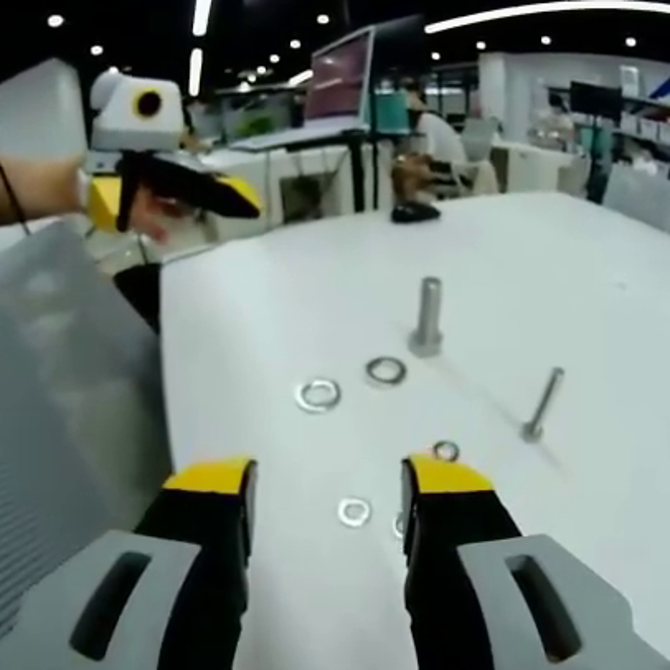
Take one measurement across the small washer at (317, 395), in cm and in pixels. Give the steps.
Actual size: about 3.4 cm
Edges: (296, 395), (340, 395)
Size in pixels = 340 - 296 = 44 px
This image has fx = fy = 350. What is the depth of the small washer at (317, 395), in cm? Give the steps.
Distance = focal length * actual size / size in pixels = 350 * 3.4 / 44 = 27.0 cm
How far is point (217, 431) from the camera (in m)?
0.238
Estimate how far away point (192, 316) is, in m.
0.388
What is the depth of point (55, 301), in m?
0.225
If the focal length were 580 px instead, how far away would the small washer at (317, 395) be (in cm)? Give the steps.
Distance = focal length * actual size / size in pixels = 580 * 3.4 / 44 = 44.8 cm
